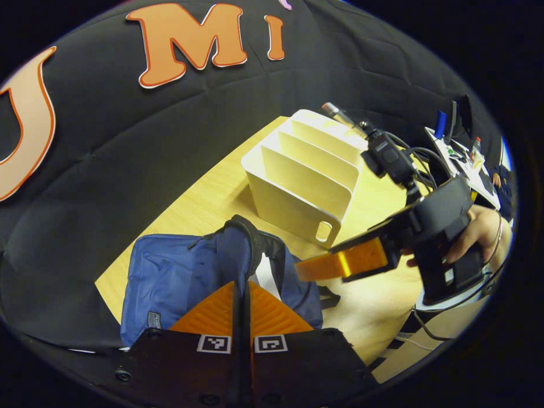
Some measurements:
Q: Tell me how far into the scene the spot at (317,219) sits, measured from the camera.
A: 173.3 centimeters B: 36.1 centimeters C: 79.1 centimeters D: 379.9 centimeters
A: B
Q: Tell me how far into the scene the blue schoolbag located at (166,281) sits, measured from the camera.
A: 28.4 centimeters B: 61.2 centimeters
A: A
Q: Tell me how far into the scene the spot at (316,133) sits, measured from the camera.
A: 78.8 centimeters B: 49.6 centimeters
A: B
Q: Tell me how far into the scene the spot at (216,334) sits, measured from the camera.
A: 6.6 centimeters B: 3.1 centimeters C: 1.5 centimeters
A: A
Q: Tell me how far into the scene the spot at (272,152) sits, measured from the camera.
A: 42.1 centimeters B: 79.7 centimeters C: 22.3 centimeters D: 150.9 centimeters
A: A
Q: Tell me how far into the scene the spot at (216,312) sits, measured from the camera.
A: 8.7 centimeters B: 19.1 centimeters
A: A
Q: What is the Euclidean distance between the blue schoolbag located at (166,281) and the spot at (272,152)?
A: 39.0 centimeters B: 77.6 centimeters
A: A
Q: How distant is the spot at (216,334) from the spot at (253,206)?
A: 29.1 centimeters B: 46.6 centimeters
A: B
